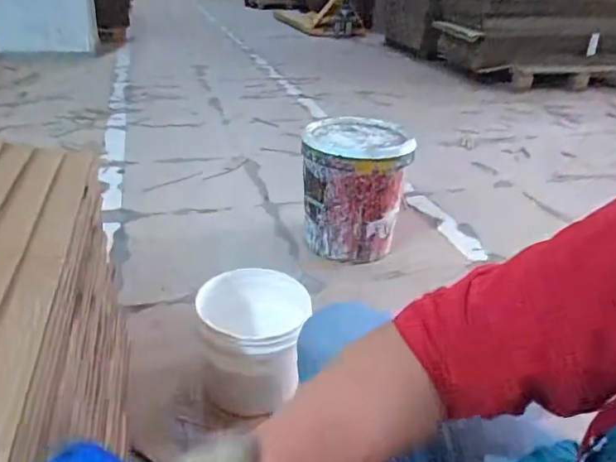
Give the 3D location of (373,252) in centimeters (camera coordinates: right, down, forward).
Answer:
(18.1, 6.0, 137.4)

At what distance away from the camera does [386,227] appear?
1352 millimetres

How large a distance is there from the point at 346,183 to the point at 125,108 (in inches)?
59.83

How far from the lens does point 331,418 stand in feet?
0.969

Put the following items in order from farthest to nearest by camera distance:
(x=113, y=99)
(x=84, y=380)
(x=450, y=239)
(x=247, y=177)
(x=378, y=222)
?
(x=113, y=99), (x=247, y=177), (x=450, y=239), (x=378, y=222), (x=84, y=380)

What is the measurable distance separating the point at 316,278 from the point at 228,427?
47.9cm

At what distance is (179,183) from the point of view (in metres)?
1.679

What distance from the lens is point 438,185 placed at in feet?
5.939

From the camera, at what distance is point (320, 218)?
133.3cm

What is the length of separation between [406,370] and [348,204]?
987mm

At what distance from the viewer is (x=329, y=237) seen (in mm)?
1350

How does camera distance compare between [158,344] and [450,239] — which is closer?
[158,344]

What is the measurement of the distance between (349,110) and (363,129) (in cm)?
148.4

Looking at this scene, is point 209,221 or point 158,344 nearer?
point 158,344

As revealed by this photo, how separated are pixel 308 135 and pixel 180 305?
1.830 feet

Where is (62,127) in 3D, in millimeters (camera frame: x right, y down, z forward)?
(-1128, -474, 2218)

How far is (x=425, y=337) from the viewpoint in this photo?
1.127 ft

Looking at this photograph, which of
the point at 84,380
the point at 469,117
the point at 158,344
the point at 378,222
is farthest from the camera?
the point at 469,117

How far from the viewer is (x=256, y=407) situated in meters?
0.911

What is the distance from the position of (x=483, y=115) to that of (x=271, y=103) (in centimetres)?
113.1

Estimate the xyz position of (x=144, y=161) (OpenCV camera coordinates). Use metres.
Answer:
(-0.630, -0.270, 1.875)

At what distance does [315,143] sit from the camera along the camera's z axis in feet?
4.189

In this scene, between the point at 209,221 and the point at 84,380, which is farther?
the point at 209,221
